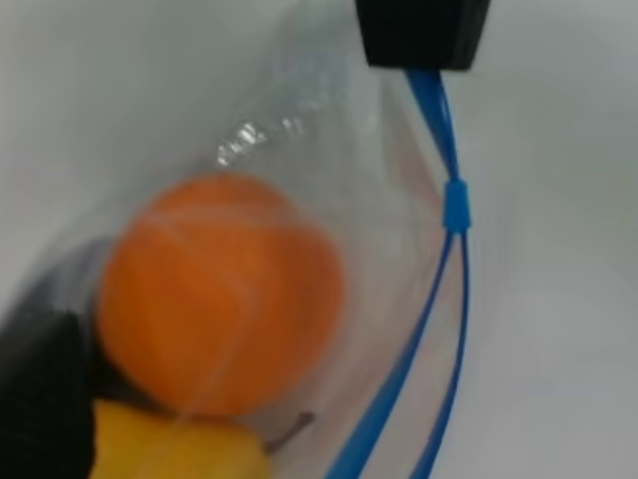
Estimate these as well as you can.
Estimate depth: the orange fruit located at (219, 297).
305mm

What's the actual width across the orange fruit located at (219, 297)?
78mm

